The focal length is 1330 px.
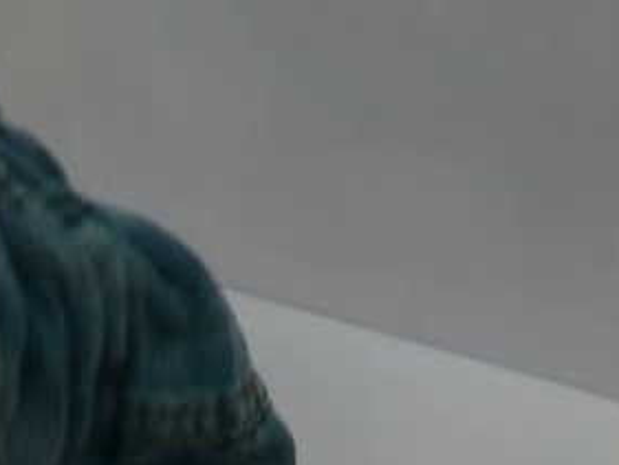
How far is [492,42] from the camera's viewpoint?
368mm

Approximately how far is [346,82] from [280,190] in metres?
0.054

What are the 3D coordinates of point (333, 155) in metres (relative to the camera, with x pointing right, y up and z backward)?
(0.008, 0.025, -0.423)

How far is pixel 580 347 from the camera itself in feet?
1.299

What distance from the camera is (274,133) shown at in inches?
17.13

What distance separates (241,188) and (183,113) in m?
0.033

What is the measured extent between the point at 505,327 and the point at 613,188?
0.065 metres

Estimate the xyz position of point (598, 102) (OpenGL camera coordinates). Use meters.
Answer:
(0.077, 0.035, -0.356)

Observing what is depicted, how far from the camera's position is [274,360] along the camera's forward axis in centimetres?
43.4

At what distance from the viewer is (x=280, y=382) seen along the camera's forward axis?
423 millimetres

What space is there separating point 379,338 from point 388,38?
10.5cm

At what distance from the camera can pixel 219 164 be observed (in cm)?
45.8

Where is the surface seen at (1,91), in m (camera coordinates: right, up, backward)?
(-0.120, 0.055, -0.516)

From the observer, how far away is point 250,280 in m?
0.473

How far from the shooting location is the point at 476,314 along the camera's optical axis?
41.5 cm

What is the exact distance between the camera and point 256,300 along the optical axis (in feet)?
1.543

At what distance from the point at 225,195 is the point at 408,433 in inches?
4.55

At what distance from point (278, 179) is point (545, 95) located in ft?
0.361
